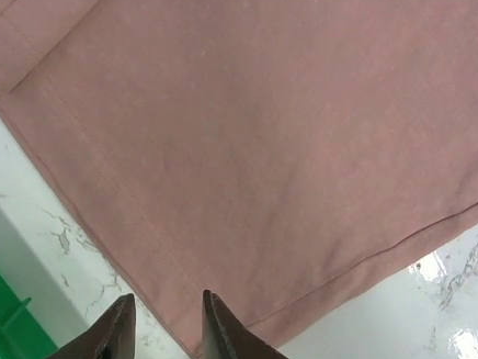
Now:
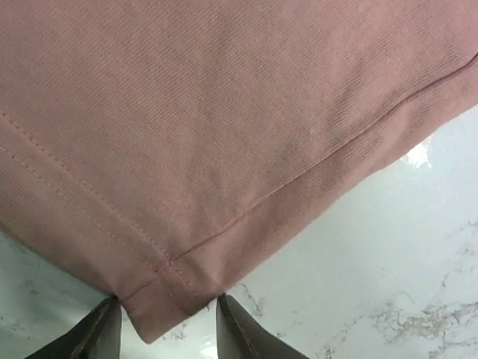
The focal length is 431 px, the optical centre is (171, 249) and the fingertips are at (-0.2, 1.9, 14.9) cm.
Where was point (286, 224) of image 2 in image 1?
[300, 321]
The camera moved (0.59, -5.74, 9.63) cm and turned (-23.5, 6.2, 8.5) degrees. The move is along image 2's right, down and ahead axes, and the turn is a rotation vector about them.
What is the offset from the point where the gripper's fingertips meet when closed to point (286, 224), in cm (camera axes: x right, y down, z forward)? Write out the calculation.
Same point in image 1: (300, 321)
Lens distortion: small
With the camera's turn undone = (300, 321) rotated by (23.5, -6.2, -8.5) degrees = (249, 126)
Shift in y = 126 - 224 = -98 px
Pixels from centre = 126 - 249 = -123 px
Depth = (focal length * move down - pixels from centre * move ahead) / shift = (431 * (-5.74) - (-123) * 9.63) / (-98) = (-2473.94 - (-1184.49)) / (-98) = -1289.45 / (-98) = 13.2 cm
Right of the camera = (x - centre x) * depth / focal length = (286 - 171) * 13.2 / 431 = 3.5 cm
Down from the camera = (y - centre y) * depth / focal length = (224 - 249) * 13.2 / 431 = -0.8 cm
From the fingertips = (right, down, depth) - fingertips = (3.5, -0.8, 13.2) - (-0.2, 1.9, 14.9) = (3.7, -2.7, -1.7) cm
Between the fingers? no
